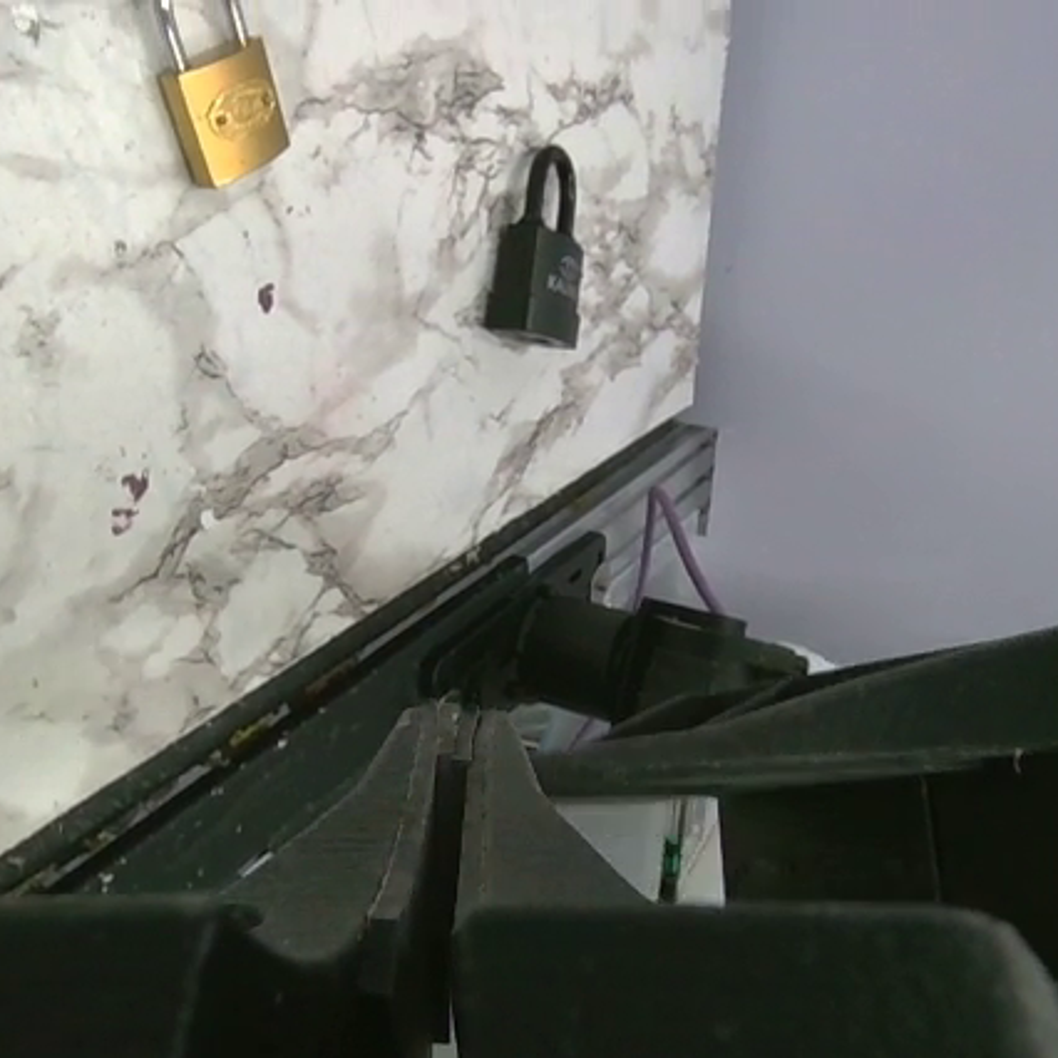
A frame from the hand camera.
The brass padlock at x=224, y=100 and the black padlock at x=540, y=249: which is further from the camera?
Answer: black padlock
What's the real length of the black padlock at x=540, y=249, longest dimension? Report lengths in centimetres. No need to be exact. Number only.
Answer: 9
